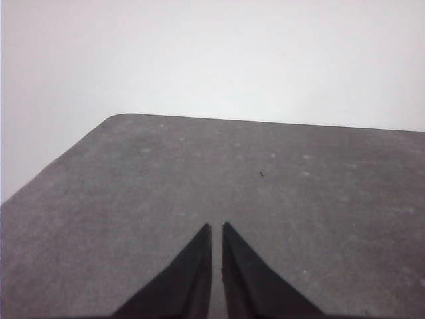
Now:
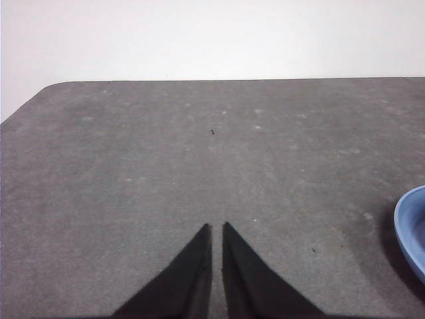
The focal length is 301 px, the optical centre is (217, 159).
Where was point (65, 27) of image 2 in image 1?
[134, 66]
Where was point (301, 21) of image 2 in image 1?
[354, 73]
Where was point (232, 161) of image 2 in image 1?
[281, 206]
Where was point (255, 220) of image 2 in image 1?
[305, 272]
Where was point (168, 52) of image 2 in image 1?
[223, 93]
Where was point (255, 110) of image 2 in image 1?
[303, 156]
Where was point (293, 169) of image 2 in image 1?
[344, 222]
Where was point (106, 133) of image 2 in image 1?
[162, 166]
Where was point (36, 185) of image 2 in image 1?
[99, 209]
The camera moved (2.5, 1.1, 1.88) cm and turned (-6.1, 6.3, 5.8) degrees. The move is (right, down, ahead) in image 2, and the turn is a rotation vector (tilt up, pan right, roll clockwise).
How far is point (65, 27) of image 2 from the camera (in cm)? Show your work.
Same point in image 1: (134, 66)
Lens distortion: small
Without the rotation = (134, 66) rotated by (6.1, -6.3, -5.8) degrees = (81, 36)
Parallax in x = 81 − 65 = 16 px
Pixels from centre = 81 − 217 = -136 px
Depth = (focal length × move right − pixels from centre × move ahead) ÷ parallax = (301 × 2.5 − (-136) × 1.88) ÷ 16 = (752.5 − (-255.68)) ÷ 16 = 1008.18 ÷ 16 = 63.0 cm
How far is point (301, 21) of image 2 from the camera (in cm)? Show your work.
Same point in image 1: (354, 73)
Lens distortion: small
Without the rotation = (354, 73) rotated by (6.1, -6.3, -5.8) degrees = (309, 30)
Parallax in y = 30 − 21 = 9 px, too small to triangulate
Estimated depth ≈ 67.5 cm
